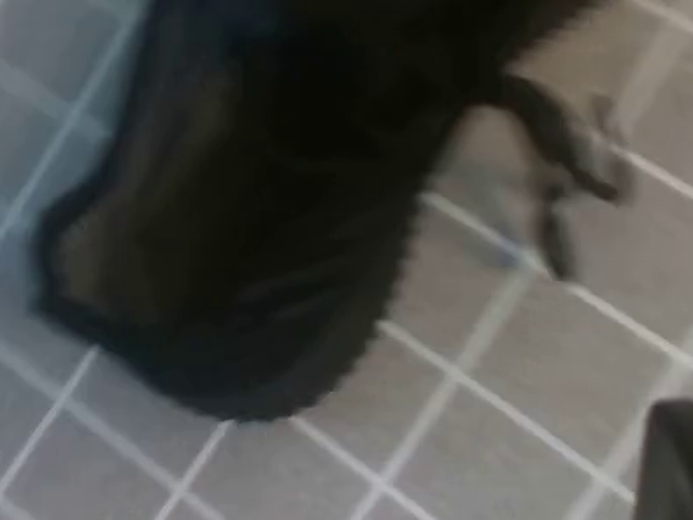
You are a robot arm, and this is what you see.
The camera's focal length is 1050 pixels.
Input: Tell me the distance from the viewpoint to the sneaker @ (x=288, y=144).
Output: 12.0 inches
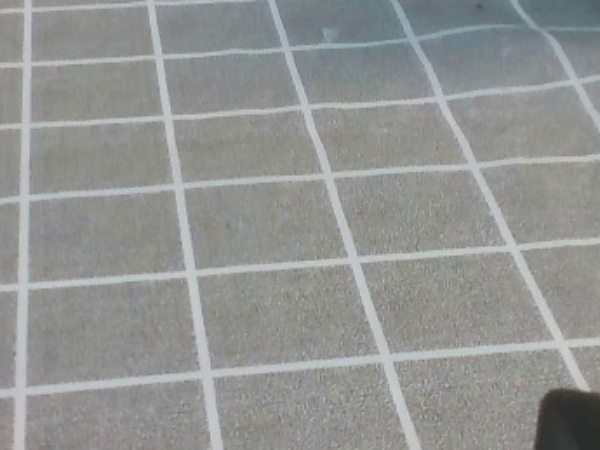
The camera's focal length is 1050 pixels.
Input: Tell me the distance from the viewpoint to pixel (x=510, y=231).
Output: 12.9 inches
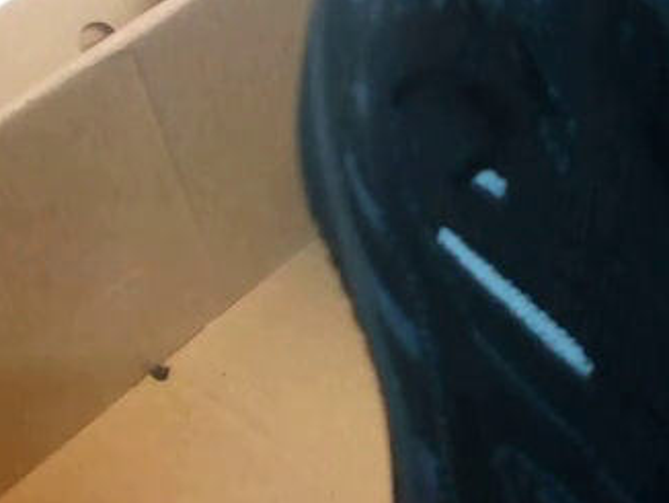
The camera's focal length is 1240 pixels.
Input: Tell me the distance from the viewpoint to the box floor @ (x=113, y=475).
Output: 16.3 inches
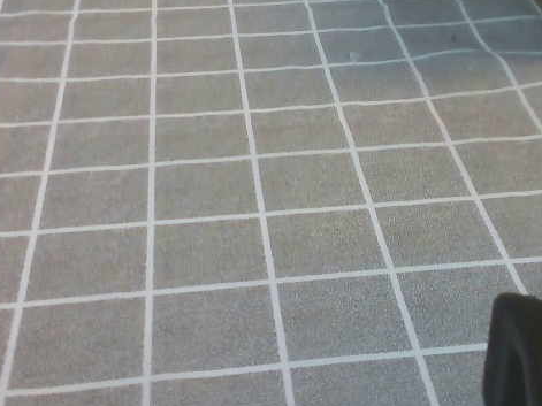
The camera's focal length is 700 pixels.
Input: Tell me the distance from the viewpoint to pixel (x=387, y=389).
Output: 9.6 inches
